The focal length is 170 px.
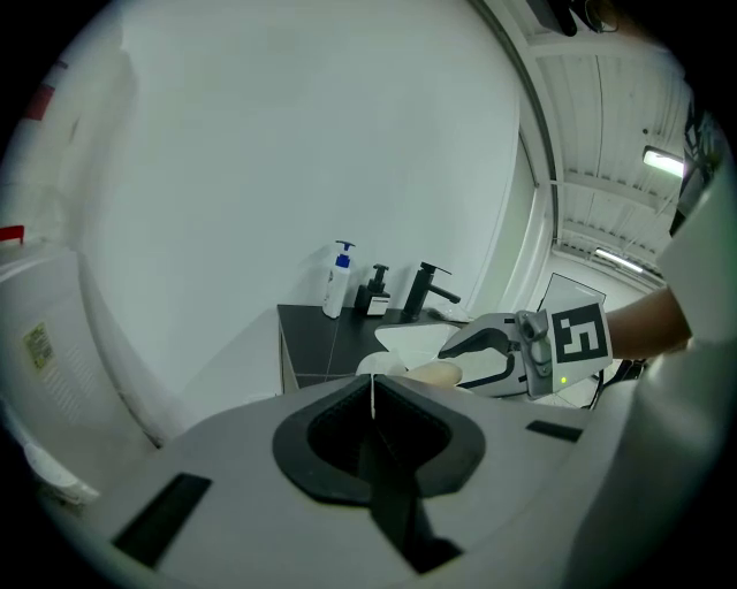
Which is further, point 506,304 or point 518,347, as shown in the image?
point 506,304

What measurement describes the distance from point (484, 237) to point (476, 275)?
0.205 meters

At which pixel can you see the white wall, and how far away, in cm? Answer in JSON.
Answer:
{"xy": [288, 151], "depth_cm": 26.6}

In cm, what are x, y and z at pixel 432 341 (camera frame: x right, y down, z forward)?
(21.0, 16.5, 54.4)

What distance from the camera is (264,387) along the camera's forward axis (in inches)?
16.46

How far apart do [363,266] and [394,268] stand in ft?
0.363

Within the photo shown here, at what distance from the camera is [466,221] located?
637 mm

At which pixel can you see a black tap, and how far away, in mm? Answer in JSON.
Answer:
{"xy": [428, 288], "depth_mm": 513}

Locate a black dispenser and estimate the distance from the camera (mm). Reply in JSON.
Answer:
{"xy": [374, 292], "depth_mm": 439}

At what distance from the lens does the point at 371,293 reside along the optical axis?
0.427m

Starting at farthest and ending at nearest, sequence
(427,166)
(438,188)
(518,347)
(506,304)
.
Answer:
(506,304), (438,188), (427,166), (518,347)

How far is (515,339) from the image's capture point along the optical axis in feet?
0.543

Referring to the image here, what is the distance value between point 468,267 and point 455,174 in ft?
1.408

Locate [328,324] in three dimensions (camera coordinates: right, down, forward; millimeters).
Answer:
(-83, 69, 350)

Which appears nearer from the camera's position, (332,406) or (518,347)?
(332,406)

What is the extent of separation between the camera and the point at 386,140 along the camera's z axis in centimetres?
35.3

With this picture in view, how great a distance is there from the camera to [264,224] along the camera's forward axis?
29.9cm

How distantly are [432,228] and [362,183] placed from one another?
0.948 feet

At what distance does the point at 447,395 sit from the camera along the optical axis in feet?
0.247

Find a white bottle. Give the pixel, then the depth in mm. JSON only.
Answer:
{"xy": [337, 281], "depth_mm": 360}

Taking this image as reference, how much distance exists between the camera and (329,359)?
0.824 feet

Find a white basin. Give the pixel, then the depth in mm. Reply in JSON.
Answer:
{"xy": [403, 337], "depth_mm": 459}
